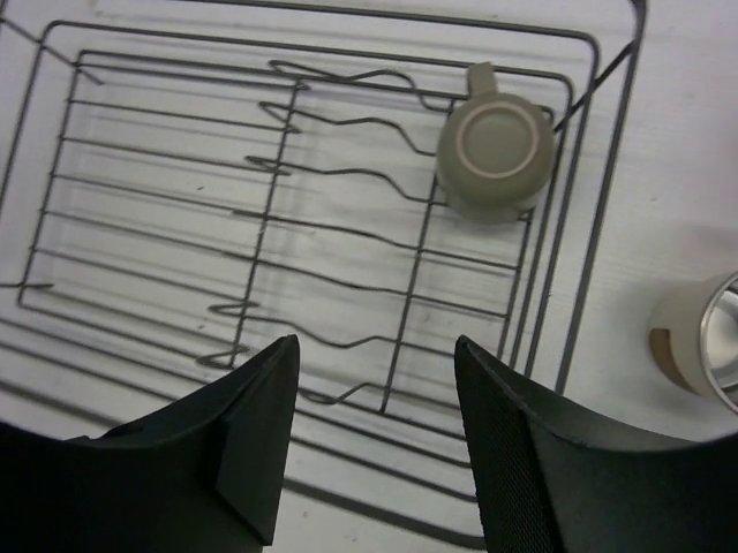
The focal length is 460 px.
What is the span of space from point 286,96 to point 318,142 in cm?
4.5

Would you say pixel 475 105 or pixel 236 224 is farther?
pixel 236 224

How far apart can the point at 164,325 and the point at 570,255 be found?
292mm

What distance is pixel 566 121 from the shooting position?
28.1cm

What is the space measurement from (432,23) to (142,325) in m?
0.306

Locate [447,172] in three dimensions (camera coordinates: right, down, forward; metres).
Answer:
(0.036, -0.057, 0.233)

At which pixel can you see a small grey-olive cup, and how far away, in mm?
(498, 144), 220 mm

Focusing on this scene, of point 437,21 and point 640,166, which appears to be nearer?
point 640,166

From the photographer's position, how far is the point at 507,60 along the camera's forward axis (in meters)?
0.296

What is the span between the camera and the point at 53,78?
376 mm

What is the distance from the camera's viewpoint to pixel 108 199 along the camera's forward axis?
0.359 metres

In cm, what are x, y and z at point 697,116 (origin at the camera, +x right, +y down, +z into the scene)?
(19.3, -10.1, 27.1)

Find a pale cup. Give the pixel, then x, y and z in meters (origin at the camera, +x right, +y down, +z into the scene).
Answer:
(692, 340), at (0.142, 0.026, 0.203)

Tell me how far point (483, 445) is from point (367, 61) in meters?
0.288

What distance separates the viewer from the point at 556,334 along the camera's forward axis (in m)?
0.280

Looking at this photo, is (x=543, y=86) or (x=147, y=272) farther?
(x=147, y=272)

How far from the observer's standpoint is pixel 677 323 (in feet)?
0.734

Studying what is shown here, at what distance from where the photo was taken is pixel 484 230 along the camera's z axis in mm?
292

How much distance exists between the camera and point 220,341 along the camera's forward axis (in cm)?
32.9
